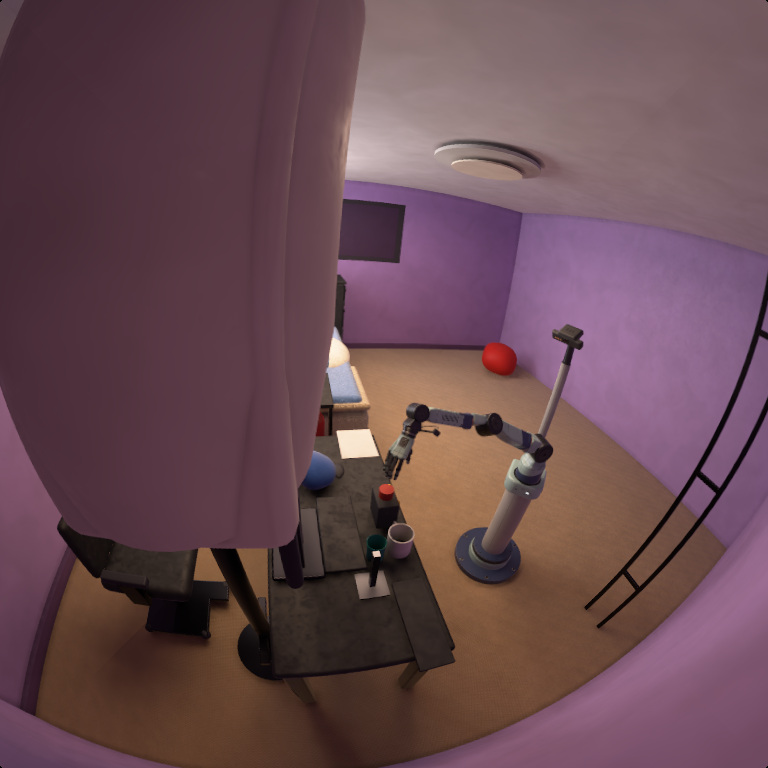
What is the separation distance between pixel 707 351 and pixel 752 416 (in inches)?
32.92

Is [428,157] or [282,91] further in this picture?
[428,157]

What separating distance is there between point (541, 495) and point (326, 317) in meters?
2.782

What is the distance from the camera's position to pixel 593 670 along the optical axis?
1098 millimetres

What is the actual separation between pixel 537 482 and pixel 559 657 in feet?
3.742

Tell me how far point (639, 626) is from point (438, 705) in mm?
1487

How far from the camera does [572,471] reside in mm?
2874

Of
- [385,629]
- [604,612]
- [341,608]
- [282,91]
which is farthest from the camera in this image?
[604,612]

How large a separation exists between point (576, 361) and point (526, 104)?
3825 mm

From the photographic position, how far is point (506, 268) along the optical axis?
5376 millimetres

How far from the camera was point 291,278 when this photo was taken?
0.360 m

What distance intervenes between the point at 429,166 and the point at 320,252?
3287 mm

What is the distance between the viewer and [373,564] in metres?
0.945

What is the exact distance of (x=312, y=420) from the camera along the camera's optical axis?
0.556m

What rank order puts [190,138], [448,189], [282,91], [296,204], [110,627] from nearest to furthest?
[190,138] < [282,91] < [296,204] < [110,627] < [448,189]

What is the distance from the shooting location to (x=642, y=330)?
2978mm

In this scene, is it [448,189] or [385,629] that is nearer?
[385,629]

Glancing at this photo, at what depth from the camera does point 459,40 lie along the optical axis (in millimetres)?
674

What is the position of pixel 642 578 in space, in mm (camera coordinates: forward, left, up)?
(1639, -2002, -1507)

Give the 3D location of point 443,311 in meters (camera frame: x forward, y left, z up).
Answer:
(5.486, -1.029, 1.254)

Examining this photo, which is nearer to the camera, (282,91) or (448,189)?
(282,91)

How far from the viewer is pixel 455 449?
311.9 centimetres

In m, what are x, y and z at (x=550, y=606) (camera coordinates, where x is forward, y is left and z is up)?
(1.574, -1.077, -1.440)
